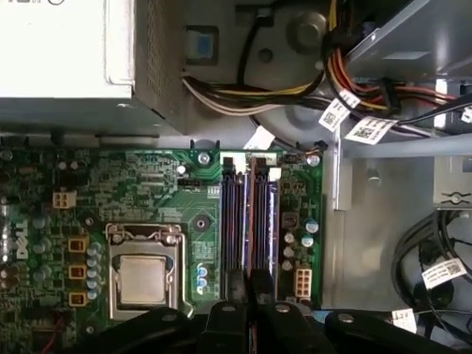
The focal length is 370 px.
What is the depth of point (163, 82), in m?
0.155
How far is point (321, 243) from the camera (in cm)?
26.0
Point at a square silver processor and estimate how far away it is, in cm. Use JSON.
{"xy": [142, 281], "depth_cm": 24.6}
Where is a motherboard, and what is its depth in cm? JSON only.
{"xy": [79, 240], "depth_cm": 24.2}
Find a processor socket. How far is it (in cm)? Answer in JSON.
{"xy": [147, 253], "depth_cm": 24.6}
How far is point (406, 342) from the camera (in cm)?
9.5
